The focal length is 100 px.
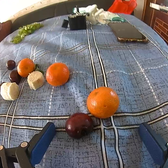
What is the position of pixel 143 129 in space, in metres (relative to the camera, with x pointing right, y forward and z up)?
(0.058, 0.077, -0.044)

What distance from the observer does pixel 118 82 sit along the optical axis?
5.26 inches

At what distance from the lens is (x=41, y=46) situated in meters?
0.231

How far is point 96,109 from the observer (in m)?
0.094

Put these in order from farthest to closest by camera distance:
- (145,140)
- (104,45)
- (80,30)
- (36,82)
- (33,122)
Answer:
(80,30), (104,45), (36,82), (33,122), (145,140)

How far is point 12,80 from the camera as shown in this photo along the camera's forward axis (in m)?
0.163

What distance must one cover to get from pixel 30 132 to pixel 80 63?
0.133 meters

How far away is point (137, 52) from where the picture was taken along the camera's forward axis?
0.173 metres

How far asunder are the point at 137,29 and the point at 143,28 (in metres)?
0.044

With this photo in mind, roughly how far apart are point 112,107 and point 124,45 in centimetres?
16.0

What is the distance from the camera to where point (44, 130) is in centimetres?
8.7

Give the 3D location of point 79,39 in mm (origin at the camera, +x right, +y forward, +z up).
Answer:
(-13, 226, 109)

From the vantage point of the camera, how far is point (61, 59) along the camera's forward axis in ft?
0.595

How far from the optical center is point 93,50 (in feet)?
0.628

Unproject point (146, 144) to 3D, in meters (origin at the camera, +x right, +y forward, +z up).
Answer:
(0.058, 0.068, -0.057)

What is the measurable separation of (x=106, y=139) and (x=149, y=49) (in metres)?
0.198

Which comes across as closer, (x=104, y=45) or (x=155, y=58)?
(x=155, y=58)

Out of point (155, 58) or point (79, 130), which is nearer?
point (79, 130)

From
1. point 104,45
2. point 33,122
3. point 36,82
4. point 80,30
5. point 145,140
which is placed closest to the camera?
point 145,140

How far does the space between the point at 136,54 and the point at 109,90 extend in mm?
125

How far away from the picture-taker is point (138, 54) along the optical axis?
168mm

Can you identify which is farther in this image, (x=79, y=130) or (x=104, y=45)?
(x=104, y=45)

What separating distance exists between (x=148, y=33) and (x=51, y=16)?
1.361 meters
